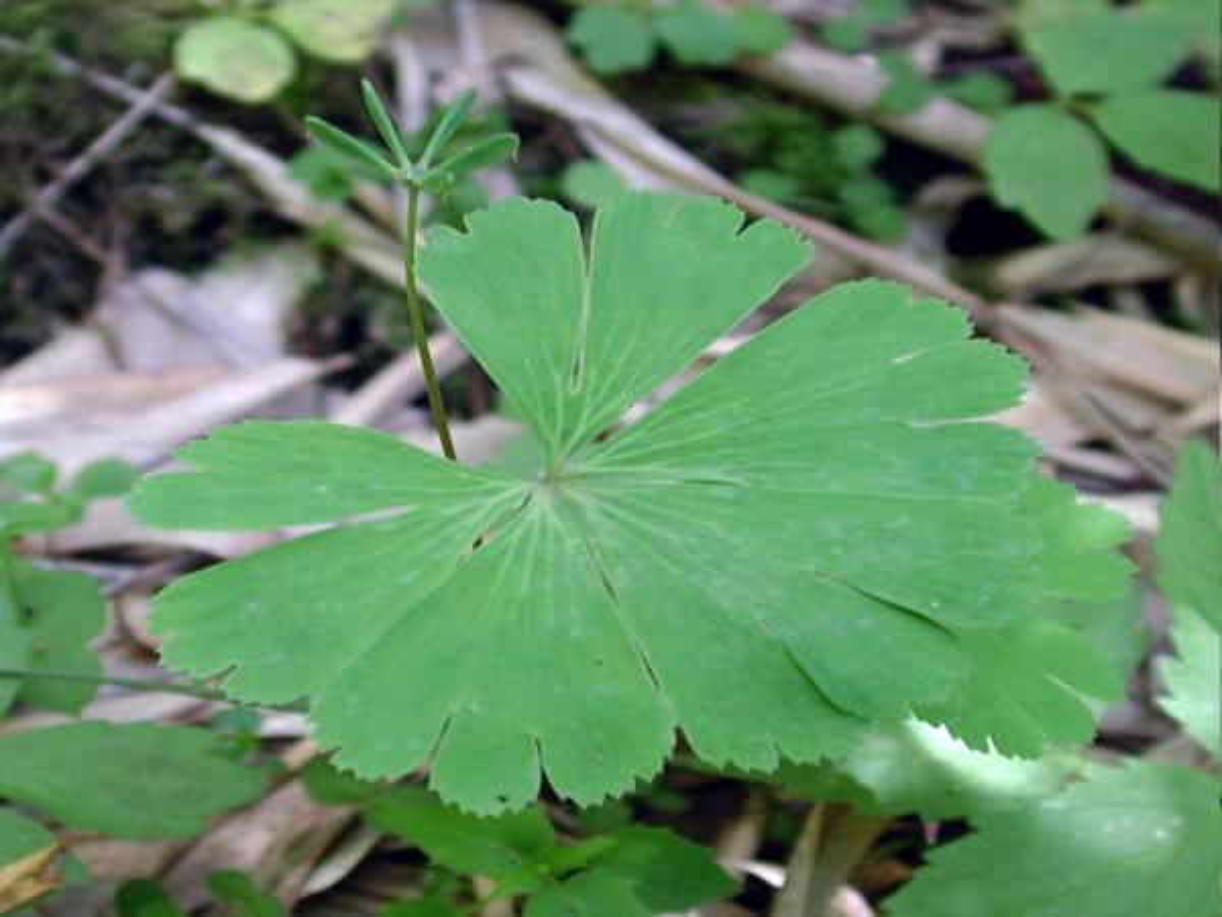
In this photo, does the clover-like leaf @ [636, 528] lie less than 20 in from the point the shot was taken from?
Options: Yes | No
Yes
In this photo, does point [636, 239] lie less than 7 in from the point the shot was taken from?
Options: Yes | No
No
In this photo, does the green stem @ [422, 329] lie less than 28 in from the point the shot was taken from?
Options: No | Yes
Yes
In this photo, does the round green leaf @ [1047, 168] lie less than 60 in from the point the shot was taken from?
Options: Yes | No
Yes
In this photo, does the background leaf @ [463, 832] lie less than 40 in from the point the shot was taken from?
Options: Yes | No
Yes
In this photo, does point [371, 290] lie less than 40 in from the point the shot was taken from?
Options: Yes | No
Yes
